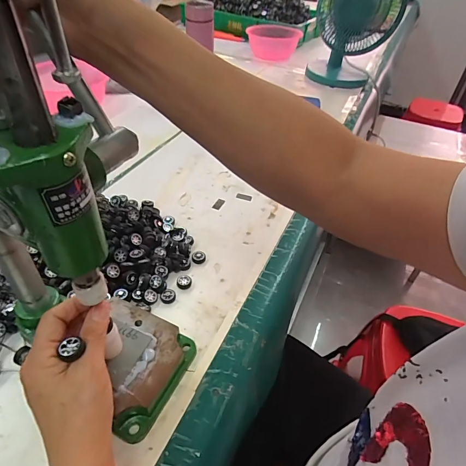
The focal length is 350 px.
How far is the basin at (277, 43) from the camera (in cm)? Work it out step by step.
Opposite edges: (246, 33), (302, 33)
Real size ≈ 19.9 cm
Size in pixels = 302 - 246 = 56 px
Depth = focal length * real size / size in pixels = 350 * 19.9 / 56 = 124.4 cm
